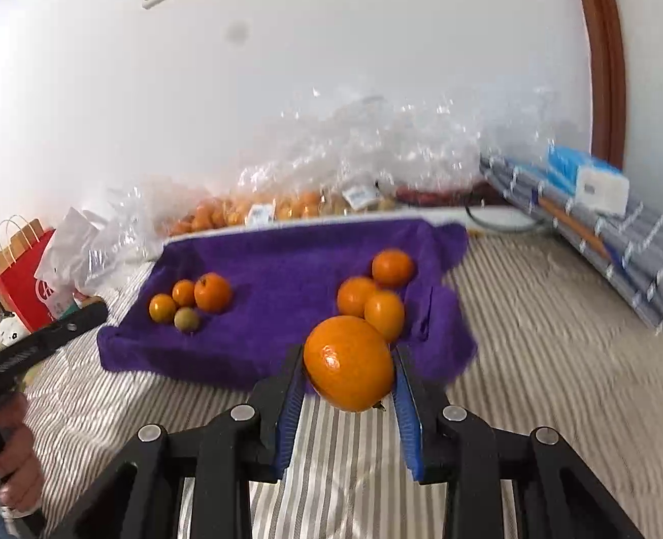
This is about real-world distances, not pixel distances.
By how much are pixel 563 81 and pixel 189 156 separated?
0.724 m

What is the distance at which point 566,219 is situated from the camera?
264mm

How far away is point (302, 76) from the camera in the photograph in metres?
0.447

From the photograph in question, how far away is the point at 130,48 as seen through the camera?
0.409 m

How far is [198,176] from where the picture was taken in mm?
555

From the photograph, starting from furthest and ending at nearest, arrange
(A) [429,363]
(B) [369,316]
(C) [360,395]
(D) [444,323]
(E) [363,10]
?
1. (E) [363,10]
2. (B) [369,316]
3. (D) [444,323]
4. (A) [429,363]
5. (C) [360,395]

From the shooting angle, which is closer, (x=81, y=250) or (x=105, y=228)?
(x=105, y=228)

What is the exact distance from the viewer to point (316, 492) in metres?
0.163

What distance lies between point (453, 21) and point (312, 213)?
1.317 ft

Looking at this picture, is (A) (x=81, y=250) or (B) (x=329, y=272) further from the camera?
(A) (x=81, y=250)

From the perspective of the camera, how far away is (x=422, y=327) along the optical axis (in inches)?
9.30

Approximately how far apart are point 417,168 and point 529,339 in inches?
11.23

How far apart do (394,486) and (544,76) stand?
0.625m

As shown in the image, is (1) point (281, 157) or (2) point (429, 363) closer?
(2) point (429, 363)

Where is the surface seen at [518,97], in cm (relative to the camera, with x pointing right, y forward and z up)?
(31.5, 40.6, 29.7)

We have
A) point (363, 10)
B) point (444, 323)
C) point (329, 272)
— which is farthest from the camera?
point (363, 10)

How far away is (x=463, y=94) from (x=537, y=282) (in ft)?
1.124

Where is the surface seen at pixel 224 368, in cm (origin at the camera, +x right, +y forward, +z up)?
(-8.7, 23.3, -7.9)

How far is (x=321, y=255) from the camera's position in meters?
0.374

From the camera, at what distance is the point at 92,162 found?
0.549 meters

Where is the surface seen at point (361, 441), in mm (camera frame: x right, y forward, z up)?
(19, 189, -116)

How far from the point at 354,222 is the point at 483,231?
0.163m

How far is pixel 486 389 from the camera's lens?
0.654 ft
